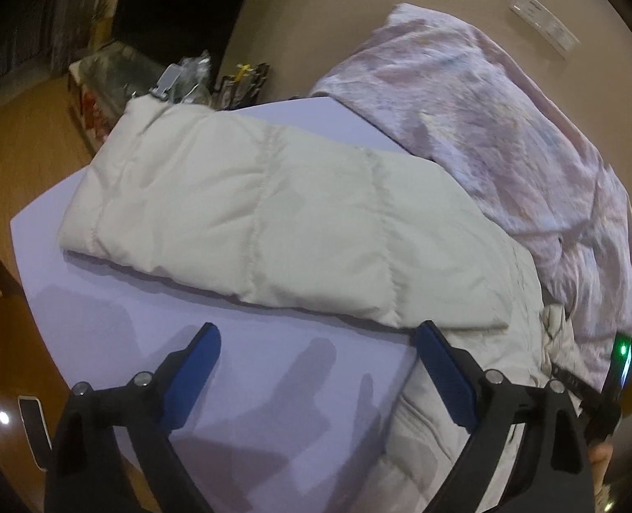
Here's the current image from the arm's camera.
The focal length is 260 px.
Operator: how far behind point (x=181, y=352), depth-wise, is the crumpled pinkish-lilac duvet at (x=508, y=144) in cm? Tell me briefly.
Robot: 22.9 centimeters farther.
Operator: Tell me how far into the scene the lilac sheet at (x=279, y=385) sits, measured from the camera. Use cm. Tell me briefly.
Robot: It's roughly 12.8 centimeters from the lens.
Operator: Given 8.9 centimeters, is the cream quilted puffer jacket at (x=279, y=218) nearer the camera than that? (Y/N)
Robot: N
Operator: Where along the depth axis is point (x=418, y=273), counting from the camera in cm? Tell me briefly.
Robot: I'd say 18.0 centimeters.
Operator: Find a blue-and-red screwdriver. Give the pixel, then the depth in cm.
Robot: I don't see the blue-and-red screwdriver anywhere in the frame.
